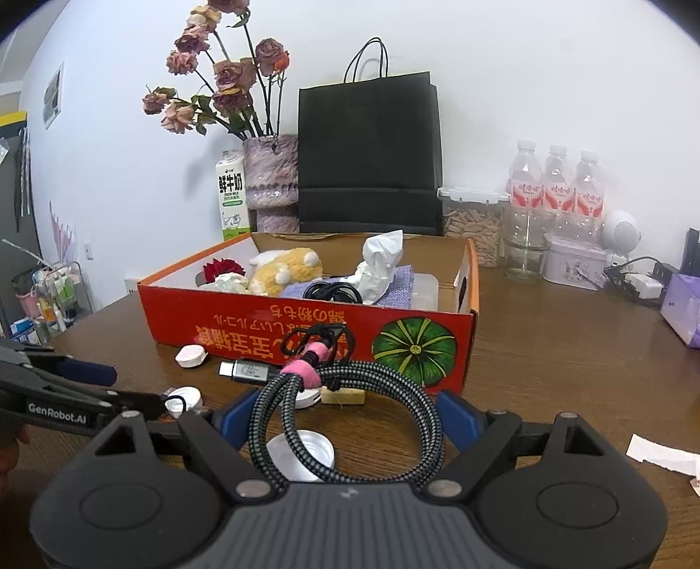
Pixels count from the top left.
Taking depth into account, the surface at (x=71, y=272) and the surface at (x=547, y=212) are 205.8 cm apart.
Between the surface at (x=481, y=300) and the surface at (x=463, y=468), the one more in the foreground is the surface at (x=463, y=468).
When the surface at (x=71, y=272) and the surface at (x=119, y=218) are compared by distance to the camera, the closer is the surface at (x=119, y=218).
